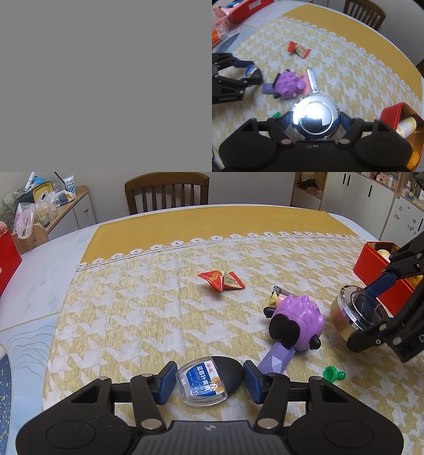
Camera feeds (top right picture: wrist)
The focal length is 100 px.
The image puts the red tin at (397,112) at a depth of 5 inches.
The image puts the chrome dome at (314,119) at a depth of 5 inches.
The spot at pixel (282,86) sits deeper in the scene than the spot at pixel (368,128), by 3 inches.
